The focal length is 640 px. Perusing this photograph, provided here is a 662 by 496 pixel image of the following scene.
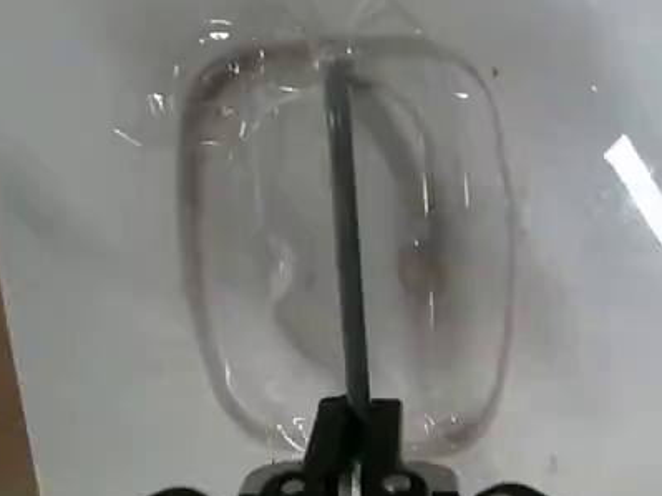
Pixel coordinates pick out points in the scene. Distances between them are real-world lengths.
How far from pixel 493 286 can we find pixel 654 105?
0.068m

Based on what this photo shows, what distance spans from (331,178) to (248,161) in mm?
25

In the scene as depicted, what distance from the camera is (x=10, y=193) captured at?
0.191 m

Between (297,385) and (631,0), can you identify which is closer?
(631,0)

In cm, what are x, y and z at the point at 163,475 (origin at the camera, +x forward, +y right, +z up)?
(20.3, -4.9, -6.7)

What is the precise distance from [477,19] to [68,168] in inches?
4.79

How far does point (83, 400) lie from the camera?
20.5 centimetres

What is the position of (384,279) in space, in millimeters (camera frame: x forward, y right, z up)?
(185, 16, -9)

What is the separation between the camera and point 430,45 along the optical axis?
0.171 meters

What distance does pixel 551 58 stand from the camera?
0.541ft

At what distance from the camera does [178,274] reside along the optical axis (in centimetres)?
19.7

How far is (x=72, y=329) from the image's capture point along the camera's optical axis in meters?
0.202

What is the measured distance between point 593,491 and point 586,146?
101mm

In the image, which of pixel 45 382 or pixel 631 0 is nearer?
pixel 631 0

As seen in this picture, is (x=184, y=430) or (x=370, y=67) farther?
(x=184, y=430)

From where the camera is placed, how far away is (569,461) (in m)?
0.186

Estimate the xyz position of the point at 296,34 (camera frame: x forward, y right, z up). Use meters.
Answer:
(0.174, -0.009, 0.059)

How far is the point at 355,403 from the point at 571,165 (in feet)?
0.292

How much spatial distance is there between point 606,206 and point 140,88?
13.6 cm

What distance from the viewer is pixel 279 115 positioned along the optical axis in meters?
0.177

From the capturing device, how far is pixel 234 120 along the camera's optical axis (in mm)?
182
